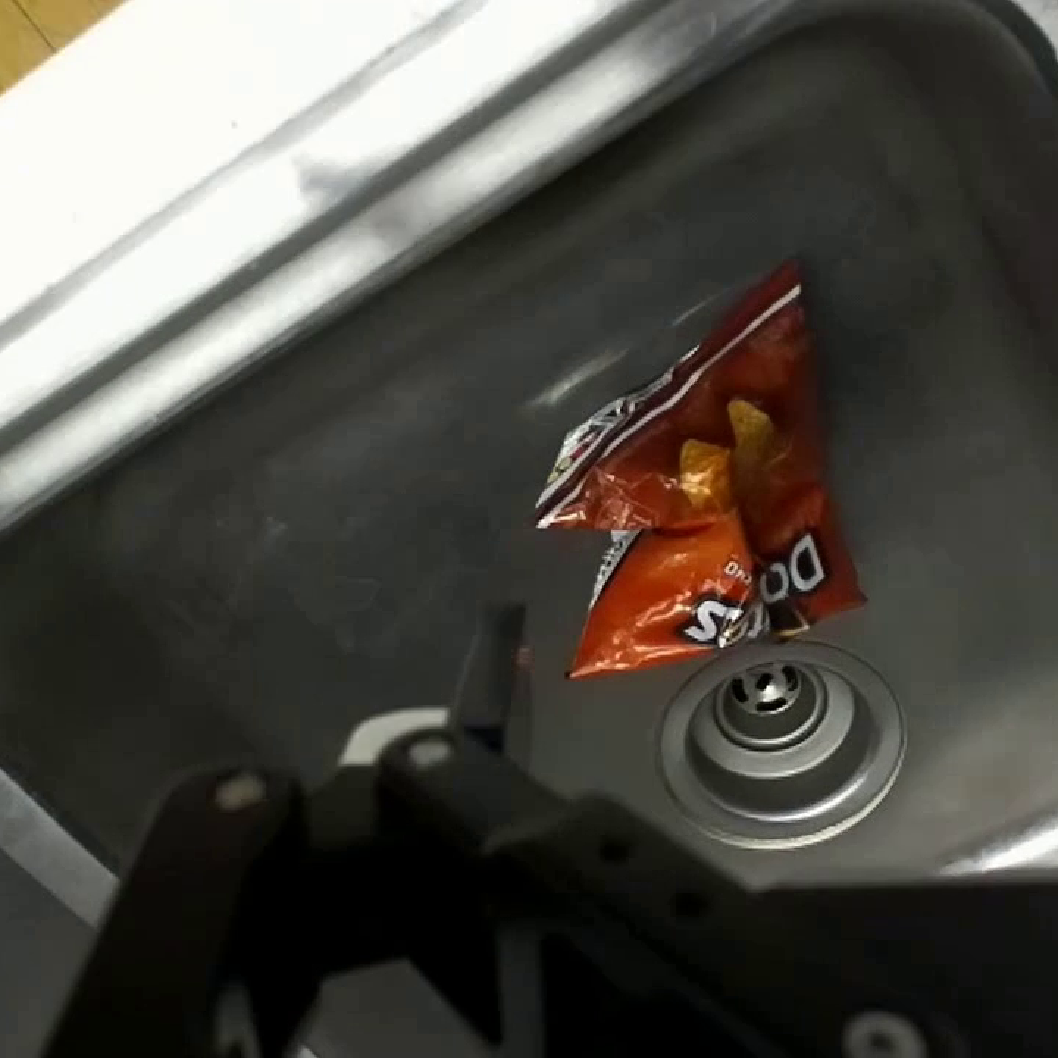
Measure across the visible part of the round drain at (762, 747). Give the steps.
Actual size ≈ 11.5 cm
Edges: (658, 761), (902, 729)
Size in the image = √((902 - 658)² + (761 - 729)²) = 246 px
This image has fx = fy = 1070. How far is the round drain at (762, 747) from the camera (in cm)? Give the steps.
Distance = focal length · actual size / size in the image = 1070 · 11.5 / 246 = 50.0 cm
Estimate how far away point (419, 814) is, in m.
0.106
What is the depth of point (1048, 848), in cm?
49.6
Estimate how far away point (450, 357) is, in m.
0.409
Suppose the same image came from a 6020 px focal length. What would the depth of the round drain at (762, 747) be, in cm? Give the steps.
Distance = focal length · actual size / size in the image = 6020 · 11.5 / 246 = 281.4 cm
